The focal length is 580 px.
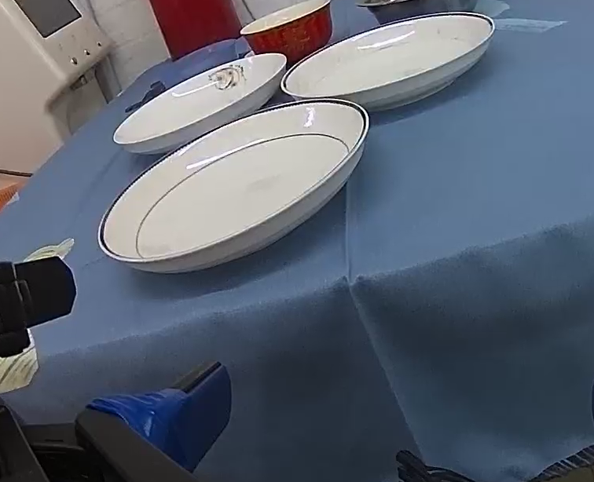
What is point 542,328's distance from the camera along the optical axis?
0.830 ft

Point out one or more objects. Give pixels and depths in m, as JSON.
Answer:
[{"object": "white appliance", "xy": [49, 16], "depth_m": 0.937}]

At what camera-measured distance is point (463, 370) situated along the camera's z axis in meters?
0.27

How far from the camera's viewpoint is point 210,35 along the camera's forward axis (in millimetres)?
972

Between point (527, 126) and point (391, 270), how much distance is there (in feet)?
0.46

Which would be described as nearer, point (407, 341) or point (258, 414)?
point (407, 341)

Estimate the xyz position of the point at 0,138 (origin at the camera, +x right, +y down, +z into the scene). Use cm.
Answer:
(-55.0, -17.7, 96.3)

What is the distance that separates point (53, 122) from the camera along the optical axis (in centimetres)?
95.1

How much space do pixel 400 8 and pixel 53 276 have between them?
48.0 cm

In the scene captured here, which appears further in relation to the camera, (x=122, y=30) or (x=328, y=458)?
(x=122, y=30)

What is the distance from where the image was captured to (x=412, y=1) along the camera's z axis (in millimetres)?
534

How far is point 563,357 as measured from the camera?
25.7 centimetres

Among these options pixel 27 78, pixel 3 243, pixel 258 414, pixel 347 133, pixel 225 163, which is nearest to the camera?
pixel 258 414

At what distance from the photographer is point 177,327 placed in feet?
0.95

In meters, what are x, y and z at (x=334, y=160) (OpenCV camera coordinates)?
(0.022, -0.049, 0.356)

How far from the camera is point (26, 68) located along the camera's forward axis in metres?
0.89

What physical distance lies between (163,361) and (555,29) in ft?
1.37

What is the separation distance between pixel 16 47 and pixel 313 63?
635mm
